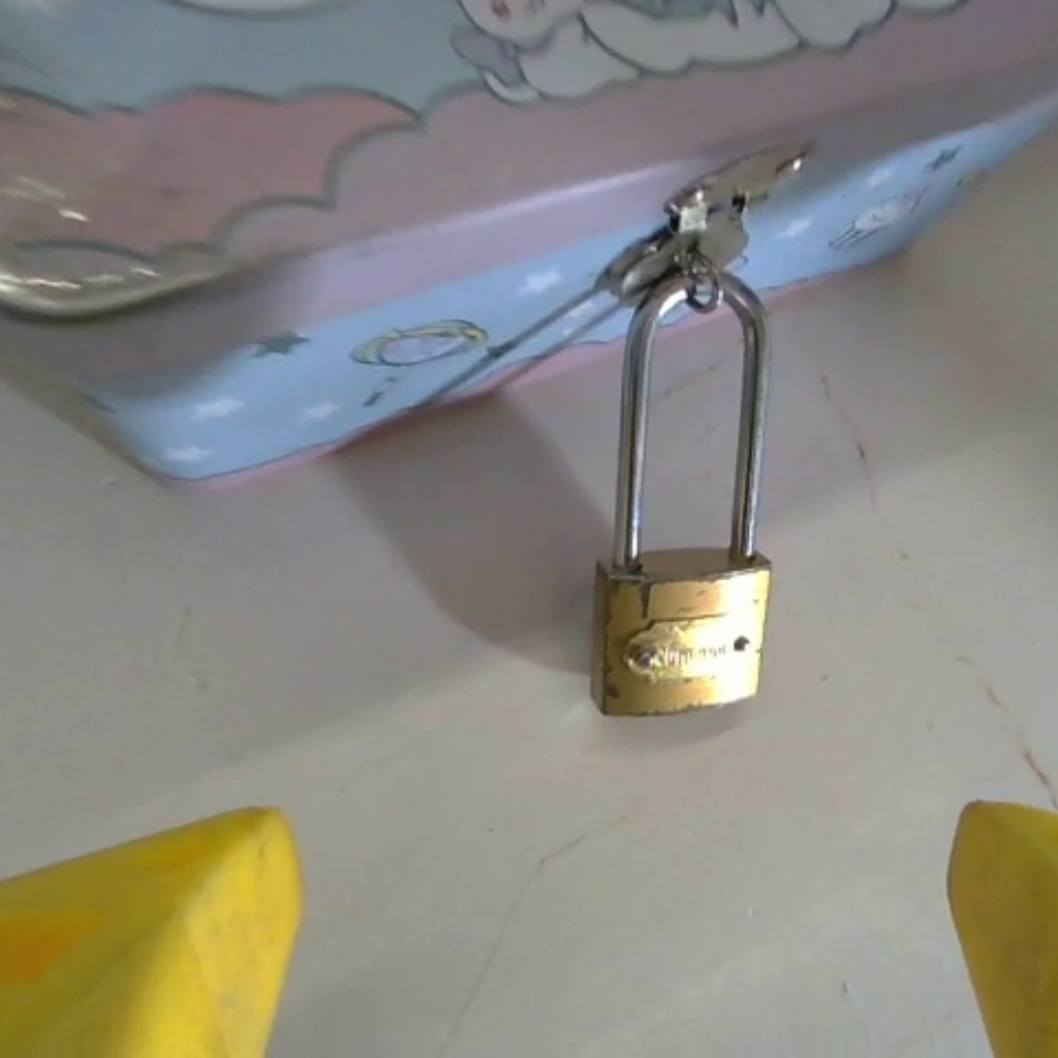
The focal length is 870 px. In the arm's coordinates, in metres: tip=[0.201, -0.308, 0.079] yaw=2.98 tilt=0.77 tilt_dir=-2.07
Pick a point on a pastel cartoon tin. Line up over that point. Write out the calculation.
Pastel cartoon tin: pixel (347, 245)
Going straight down, the gripper lands at: (522, 811)
Offset right in the image ~ -0.033 m
Offset up in the image ~ 0.057 m
Image right, in the arm's axes = (cos(yaw), sin(yaw)) = (cos(2.98), sin(2.98)) = (-0.987, 0.161)
Image up, in the arm's axes = (-sin(yaw), cos(yaw)) = (-0.161, -0.987)
Move = offset right * image right + offset up * image up = -0.033 * (-0.987, 0.161) + 0.057 * (-0.161, -0.987) = (0.023, -0.062) m
Goal = tip + move = (0.201, -0.308) + (0.023, -0.062) = (0.224, -0.370) m
Length of the move = sqrt(0.023**2 + (-0.062)**2) = 0.066 m
Lined up to begin with (within 0.02 m)? 0.066 >= 0.02, so no
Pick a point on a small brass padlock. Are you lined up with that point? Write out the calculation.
Small brass padlock: pixel (679, 631)
Going straight down, the gripper lands at: (522, 811)
Offset right in the image ~ 0.023 m
Offset up in the image ~ 0.029 m
Image right, in the arm's axes = (cos(yaw), sin(yaw)) = (cos(2.98), sin(2.98)) = (-0.987, 0.161)
Image up, in the arm's axes = (-sin(yaw), cos(yaw)) = (-0.161, -0.987)
Move = offset right * image right + offset up * image up = 0.023 * (-0.987, 0.161) + 0.029 * (-0.161, -0.987) = (-0.027, -0.025) m
Goal = tip + move = (0.201, -0.308) + (-0.027, -0.025) = (0.174, -0.333) m
Length of the move = sqrt((-0.027)**2 + (-0.025)**2) = 0.037 m
Lined up (within 0.02 m)? 0.037 >= 0.02, so no
